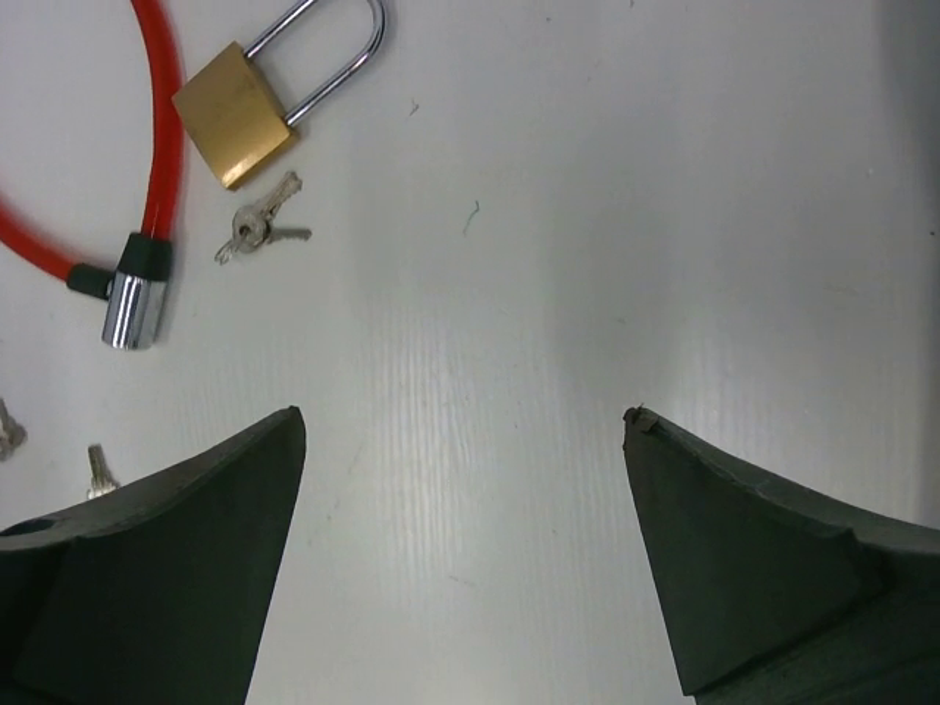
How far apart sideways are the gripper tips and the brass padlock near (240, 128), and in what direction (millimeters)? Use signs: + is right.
-109
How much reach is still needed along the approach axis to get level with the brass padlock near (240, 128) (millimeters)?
177
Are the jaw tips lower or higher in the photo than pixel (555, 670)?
higher
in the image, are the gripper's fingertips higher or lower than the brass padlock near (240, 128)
lower
